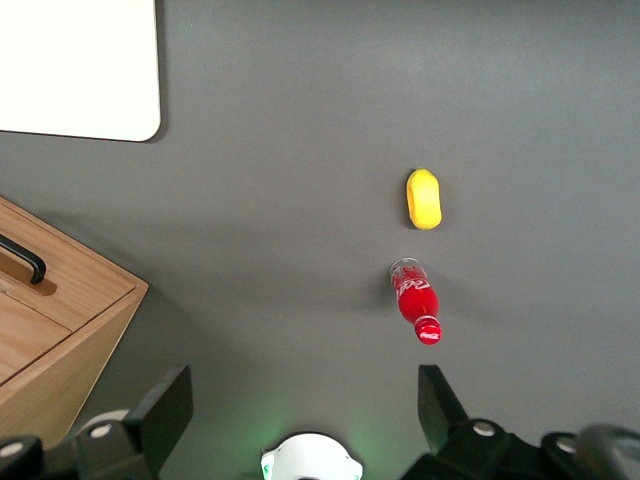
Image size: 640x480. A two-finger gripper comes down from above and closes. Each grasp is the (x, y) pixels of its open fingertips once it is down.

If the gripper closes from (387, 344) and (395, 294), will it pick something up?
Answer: No

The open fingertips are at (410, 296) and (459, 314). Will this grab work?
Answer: No

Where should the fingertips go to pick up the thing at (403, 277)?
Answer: [[411, 335], [440, 310]]

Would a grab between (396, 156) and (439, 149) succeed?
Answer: No

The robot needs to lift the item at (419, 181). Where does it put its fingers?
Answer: [[400, 200], [442, 195]]

